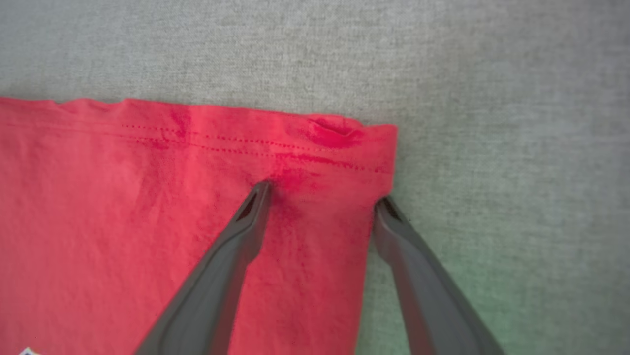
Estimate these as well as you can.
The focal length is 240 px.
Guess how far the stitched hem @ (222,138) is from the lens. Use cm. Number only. 10.6
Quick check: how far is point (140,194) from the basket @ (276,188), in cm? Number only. can't see any basket
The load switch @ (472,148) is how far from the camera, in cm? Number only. no load switch in view
